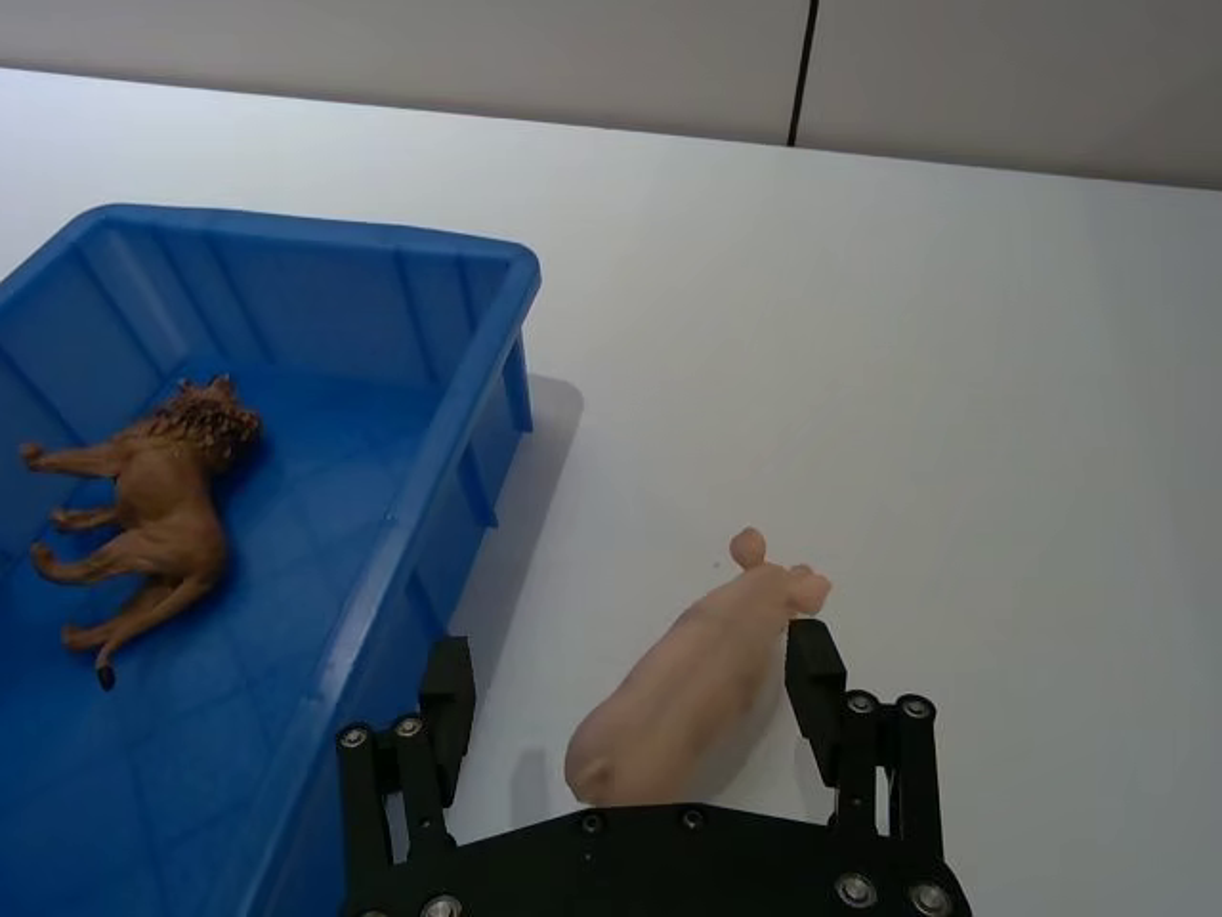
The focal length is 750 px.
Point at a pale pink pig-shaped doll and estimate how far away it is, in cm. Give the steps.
Pixel: (634, 753)
Edges: (650, 650), (739, 716)
Span in the image = √((739 - 650)² + (716 - 650)²) = 111 px
Actual span ≈ 2.8 cm
Distance = focal length × actual span / span in the image = 750 × 2.8 / 111 = 18.9 cm
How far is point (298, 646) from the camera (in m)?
0.244
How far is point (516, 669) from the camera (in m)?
0.242
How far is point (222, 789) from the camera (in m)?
0.215
